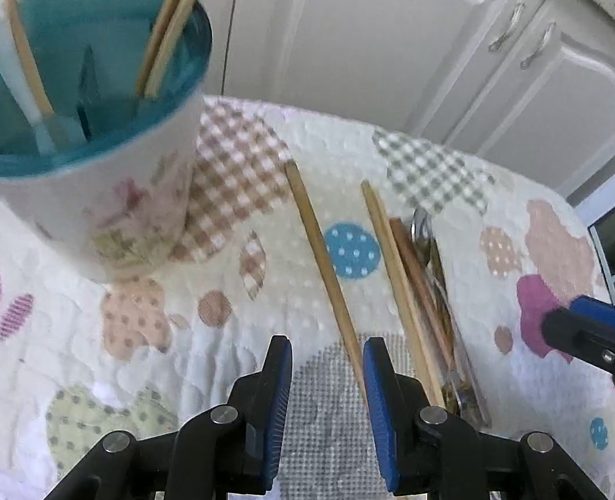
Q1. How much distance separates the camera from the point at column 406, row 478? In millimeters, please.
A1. 63

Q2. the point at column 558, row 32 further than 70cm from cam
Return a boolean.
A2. False

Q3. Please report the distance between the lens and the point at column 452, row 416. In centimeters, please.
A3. 7

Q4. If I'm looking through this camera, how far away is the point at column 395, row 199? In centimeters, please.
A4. 27

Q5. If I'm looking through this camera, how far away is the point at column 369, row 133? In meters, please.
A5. 0.30

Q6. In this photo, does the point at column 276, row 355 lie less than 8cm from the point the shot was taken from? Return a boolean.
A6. False

